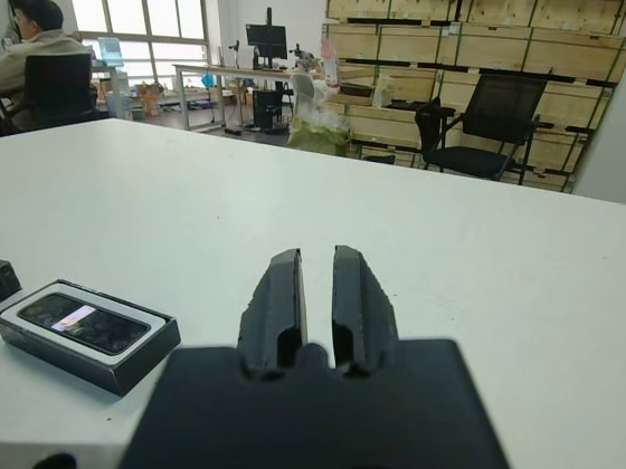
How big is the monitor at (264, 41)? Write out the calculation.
Physical size ≈ 36.3 cm
Endpoints: (248, 41), (285, 41)
Size in pixels = 285 - 248 = 37 px
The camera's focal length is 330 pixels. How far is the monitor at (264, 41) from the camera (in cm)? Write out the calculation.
Distance = focal length * physical size / size in pixels = 330 * 36.3 / 37 = 323.8 cm
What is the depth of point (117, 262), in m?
0.302
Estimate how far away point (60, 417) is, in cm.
17.4
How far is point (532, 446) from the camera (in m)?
0.173
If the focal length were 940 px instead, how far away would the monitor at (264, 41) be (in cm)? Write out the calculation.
Distance = focal length * physical size / size in pixels = 940 * 36.3 / 37 = 922.2 cm
